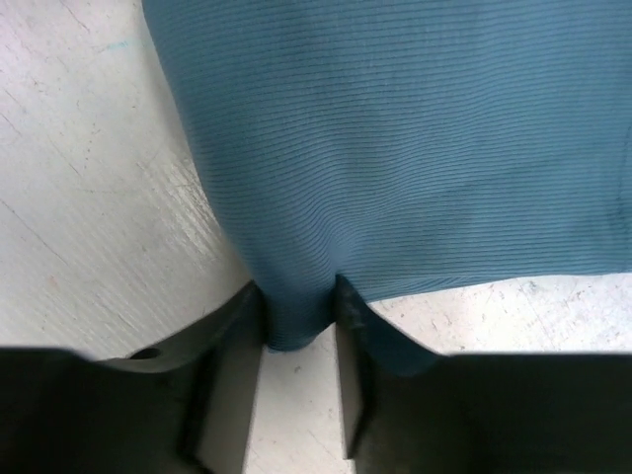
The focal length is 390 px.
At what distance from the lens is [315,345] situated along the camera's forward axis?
0.525ft

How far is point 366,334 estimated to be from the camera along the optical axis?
8.8 cm

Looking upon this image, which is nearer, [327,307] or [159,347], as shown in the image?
[159,347]

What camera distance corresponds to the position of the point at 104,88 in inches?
4.89

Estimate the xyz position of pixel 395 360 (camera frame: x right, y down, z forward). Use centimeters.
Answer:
(1.5, 2.2, 7.1)

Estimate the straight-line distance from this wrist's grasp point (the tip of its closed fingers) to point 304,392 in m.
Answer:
0.051

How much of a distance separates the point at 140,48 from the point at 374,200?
0.299 ft

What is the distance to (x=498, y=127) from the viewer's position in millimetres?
135

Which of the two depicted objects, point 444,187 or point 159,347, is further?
point 444,187

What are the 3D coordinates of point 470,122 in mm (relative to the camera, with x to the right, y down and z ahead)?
(53, -41, 133)

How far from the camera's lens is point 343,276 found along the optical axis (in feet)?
0.472

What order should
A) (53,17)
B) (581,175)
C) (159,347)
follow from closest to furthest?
1. (159,347)
2. (53,17)
3. (581,175)

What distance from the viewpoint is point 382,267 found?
14.6cm

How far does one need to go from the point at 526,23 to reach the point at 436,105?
3.9 centimetres

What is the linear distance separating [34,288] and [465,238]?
163 millimetres

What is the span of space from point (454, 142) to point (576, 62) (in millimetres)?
49

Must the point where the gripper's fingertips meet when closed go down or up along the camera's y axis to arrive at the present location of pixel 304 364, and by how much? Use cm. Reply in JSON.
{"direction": "down", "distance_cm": 3.5}

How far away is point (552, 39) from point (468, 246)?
75 millimetres

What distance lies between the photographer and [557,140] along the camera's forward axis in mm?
140

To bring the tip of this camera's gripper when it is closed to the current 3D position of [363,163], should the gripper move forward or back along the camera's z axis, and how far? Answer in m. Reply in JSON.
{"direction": "back", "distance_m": 0.019}

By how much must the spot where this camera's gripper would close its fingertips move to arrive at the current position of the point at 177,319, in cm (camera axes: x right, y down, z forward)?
(-4.8, 1.4, 0.2)

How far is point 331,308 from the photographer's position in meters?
0.143

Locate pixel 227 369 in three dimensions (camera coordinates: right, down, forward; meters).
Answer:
(-0.019, 0.027, 0.083)

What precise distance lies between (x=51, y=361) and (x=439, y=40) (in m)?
0.130

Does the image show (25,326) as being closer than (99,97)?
No

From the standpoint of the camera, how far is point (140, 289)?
14.6 centimetres

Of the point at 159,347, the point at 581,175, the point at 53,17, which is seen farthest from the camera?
the point at 581,175
